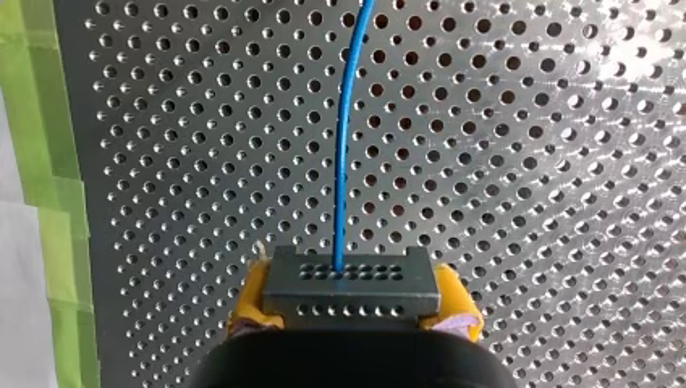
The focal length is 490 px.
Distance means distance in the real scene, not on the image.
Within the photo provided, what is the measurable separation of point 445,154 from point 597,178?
9.6 cm

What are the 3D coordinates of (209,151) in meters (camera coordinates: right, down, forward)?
(-0.094, -0.039, 0.338)

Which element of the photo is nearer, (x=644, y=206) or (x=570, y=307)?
(x=644, y=206)

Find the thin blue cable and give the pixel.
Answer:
(343, 162)

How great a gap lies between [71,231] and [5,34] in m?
0.146

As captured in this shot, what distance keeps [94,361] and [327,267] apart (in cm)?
38.6

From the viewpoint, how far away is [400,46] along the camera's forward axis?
0.974 feet

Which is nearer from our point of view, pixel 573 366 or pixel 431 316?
pixel 431 316

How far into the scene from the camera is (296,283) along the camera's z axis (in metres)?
0.112

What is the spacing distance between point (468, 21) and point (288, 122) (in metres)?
0.127

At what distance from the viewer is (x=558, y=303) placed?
1.122 feet

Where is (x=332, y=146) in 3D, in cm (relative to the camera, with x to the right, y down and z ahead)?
(-0.8, -4.1, 32.4)

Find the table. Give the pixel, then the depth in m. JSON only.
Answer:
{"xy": [567, 162], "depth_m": 0.311}

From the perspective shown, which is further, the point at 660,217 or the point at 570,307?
the point at 570,307

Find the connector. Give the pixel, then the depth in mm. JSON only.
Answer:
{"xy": [351, 280], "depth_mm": 113}

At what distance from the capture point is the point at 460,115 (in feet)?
1.006

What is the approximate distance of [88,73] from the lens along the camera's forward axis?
331 millimetres

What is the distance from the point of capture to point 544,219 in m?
0.322

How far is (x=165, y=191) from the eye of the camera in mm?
354

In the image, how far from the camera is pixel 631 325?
1.121 ft

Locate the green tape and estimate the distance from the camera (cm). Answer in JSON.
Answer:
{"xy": [49, 162], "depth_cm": 35.9}
